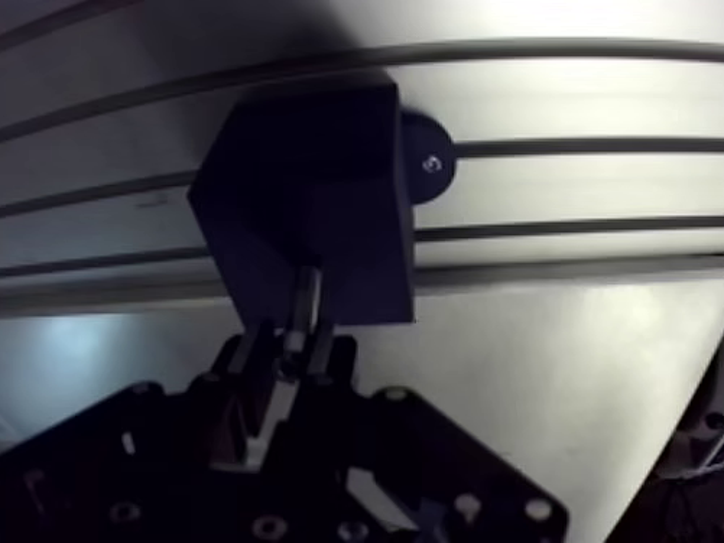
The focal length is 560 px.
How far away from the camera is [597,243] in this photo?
0.280 meters

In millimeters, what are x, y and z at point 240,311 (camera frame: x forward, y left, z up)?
(228, 51, -16)

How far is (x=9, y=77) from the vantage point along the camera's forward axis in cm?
22.9

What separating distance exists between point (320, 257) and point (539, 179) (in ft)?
0.389

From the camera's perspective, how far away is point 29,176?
0.274m

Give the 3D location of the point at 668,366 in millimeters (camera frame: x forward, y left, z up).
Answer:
(332, -208, -64)

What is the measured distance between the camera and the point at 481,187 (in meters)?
0.262

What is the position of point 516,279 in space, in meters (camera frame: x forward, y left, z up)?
(0.294, -0.084, -0.004)

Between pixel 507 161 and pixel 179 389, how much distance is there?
11.37 inches

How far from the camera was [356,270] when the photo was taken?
210 millimetres

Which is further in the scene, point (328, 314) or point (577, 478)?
point (577, 478)

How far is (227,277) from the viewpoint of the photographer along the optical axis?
21.6cm

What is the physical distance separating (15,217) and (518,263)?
305 mm

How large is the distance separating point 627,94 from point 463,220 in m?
0.104

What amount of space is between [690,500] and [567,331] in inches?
88.47

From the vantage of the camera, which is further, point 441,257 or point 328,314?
point 441,257

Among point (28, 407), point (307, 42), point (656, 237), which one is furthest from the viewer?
point (28, 407)

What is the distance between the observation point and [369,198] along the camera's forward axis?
7.44 inches

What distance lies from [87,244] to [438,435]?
273 mm

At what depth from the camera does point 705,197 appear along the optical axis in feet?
0.818

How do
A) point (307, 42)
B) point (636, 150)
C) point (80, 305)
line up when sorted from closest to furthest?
point (307, 42) → point (636, 150) → point (80, 305)

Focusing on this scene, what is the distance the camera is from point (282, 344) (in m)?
0.175

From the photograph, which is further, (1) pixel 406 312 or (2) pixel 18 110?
(2) pixel 18 110
